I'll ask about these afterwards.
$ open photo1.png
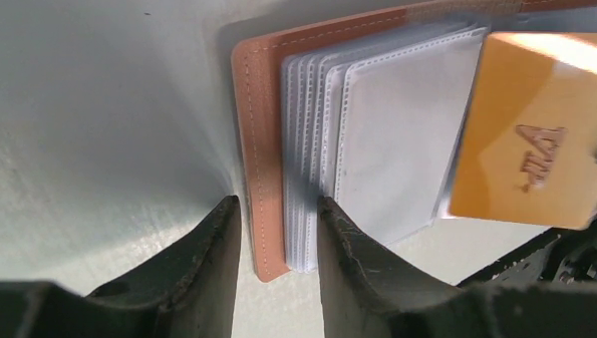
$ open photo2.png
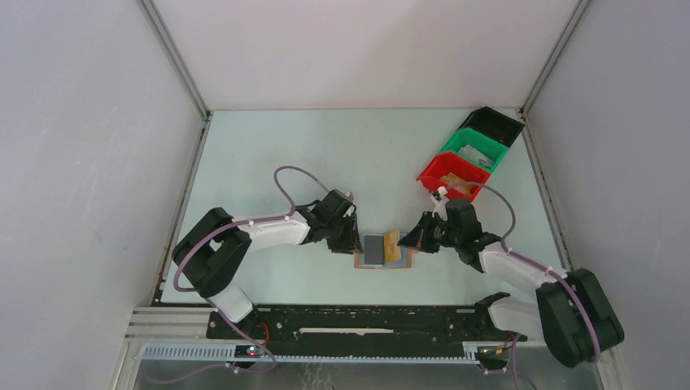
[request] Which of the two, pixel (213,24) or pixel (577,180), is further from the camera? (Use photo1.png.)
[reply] When pixel (213,24) and pixel (577,180) are compared by camera distance, the farther is pixel (577,180).
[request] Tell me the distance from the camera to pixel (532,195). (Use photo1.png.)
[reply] Pixel (532,195) appears at a camera distance of 17.0 cm.
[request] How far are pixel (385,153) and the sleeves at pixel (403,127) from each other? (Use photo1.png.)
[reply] Going straight from pixel (385,153) to the sleeves at pixel (403,127) covers 1.1 cm.
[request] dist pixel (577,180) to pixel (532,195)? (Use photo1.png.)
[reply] The 3D distance between pixel (577,180) and pixel (532,195) comes to 1.6 cm.
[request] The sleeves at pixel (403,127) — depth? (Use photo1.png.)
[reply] The image puts the sleeves at pixel (403,127) at a depth of 14.3 cm.
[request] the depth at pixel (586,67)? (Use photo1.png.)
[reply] Pixel (586,67) sits 14.0 cm from the camera.
